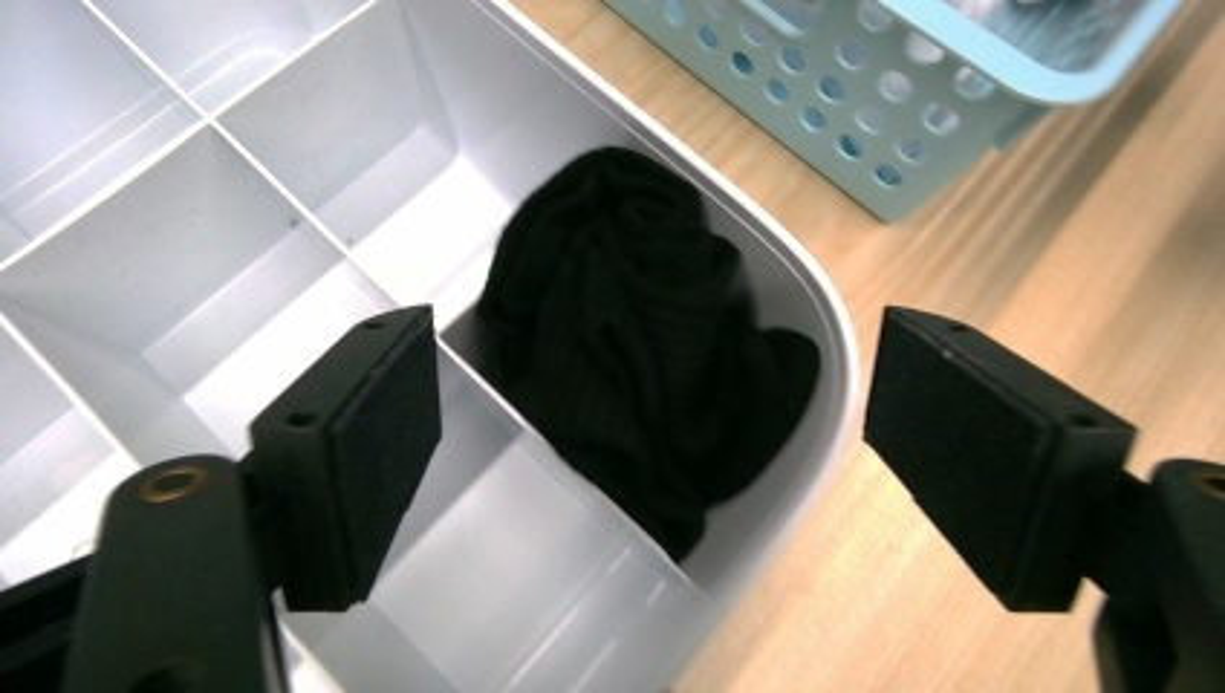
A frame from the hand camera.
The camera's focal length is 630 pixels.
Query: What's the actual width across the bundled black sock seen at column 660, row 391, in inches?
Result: Something like 3.0 in.
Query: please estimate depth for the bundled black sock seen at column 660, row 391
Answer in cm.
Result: Looks like 13.3 cm.
